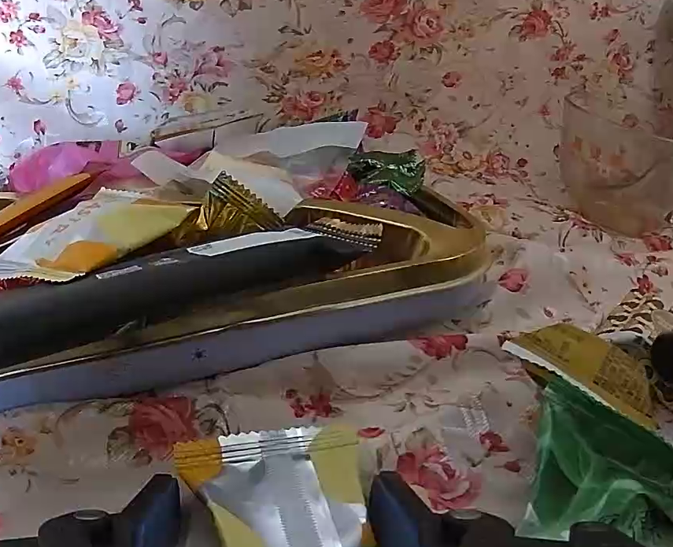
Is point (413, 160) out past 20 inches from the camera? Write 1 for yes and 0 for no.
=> 0
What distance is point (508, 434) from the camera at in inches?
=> 7.4 inches.
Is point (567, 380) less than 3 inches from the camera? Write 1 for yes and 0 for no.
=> 0
